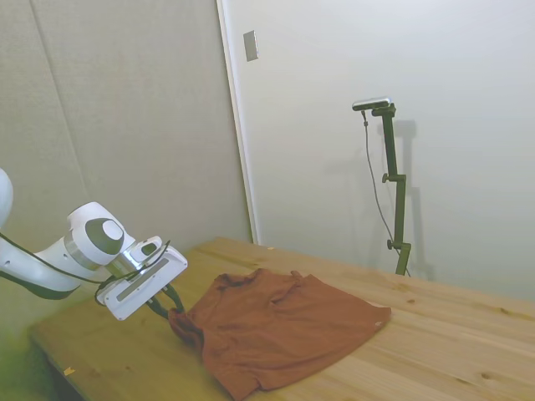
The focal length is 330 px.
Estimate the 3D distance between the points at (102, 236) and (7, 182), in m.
0.187
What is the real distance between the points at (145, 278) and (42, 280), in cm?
20.7
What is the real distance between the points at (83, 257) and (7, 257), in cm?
11.3
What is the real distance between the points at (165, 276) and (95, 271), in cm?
16.0
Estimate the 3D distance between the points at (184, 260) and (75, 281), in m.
0.227
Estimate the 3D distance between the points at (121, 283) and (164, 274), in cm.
9.4
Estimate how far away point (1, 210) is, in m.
0.482
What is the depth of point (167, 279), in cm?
78.1
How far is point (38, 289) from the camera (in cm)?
61.9
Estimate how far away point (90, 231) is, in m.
0.631
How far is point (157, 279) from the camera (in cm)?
77.5
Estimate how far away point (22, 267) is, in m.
0.589
